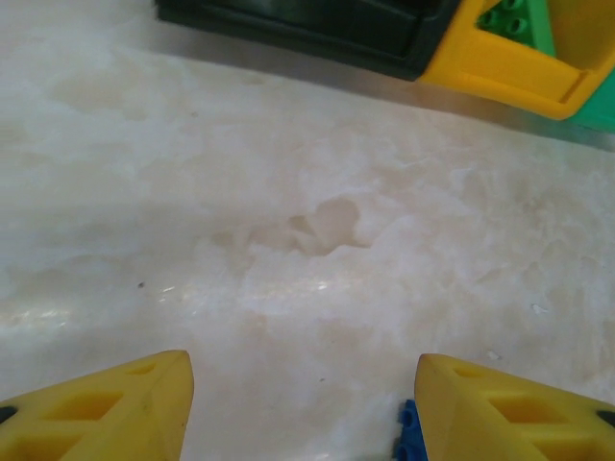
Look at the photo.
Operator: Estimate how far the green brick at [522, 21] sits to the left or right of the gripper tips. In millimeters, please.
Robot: 128 mm to the right.
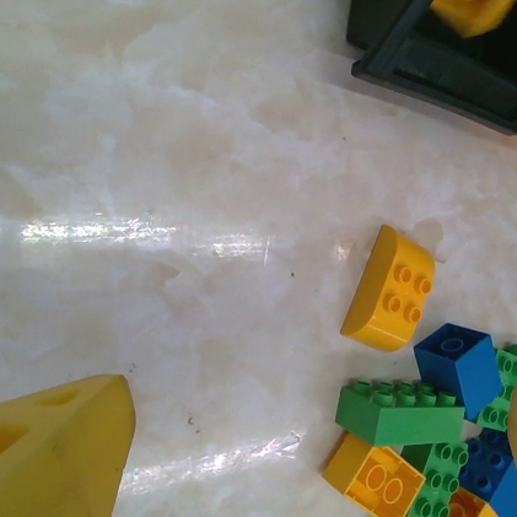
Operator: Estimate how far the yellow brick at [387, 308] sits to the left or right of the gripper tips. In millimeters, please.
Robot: 33 mm to the right.
